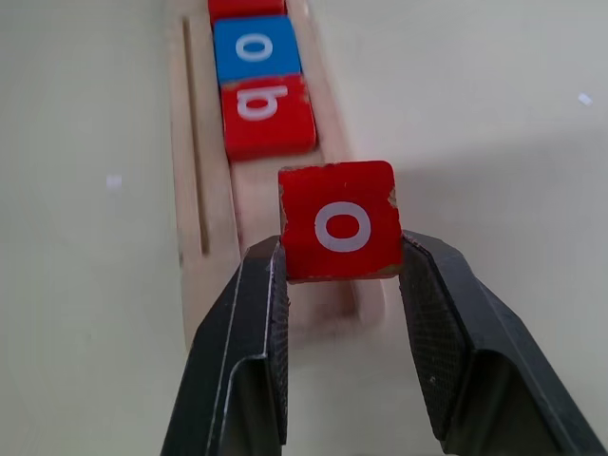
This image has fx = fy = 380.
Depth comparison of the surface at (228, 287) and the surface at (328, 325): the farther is the surface at (328, 325).
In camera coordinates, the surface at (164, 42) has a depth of 153mm.
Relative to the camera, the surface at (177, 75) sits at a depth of 142mm.
